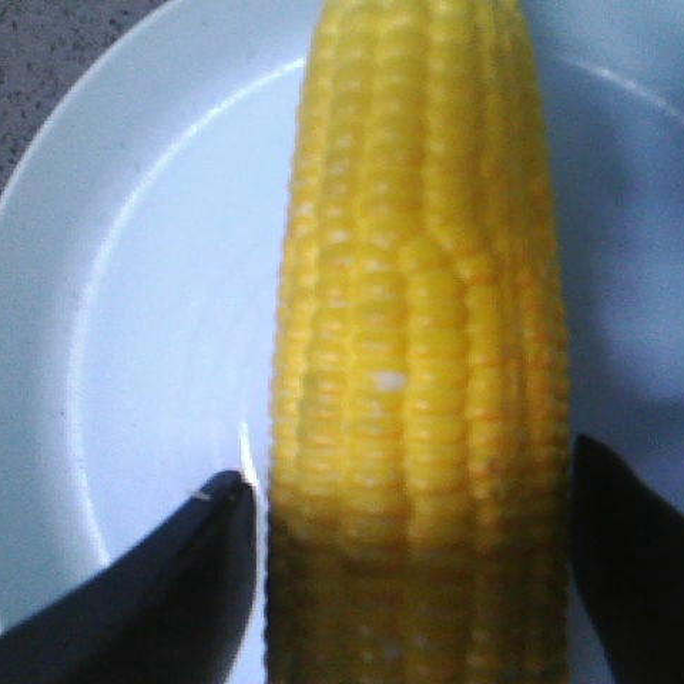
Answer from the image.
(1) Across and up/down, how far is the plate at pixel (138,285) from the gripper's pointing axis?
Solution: 0.062 m left and 0.024 m up
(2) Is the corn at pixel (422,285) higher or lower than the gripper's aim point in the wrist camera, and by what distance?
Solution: 0.044 m up
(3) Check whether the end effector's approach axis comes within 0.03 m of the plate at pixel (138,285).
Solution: no
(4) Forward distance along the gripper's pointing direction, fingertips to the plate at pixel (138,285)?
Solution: 0.052 m
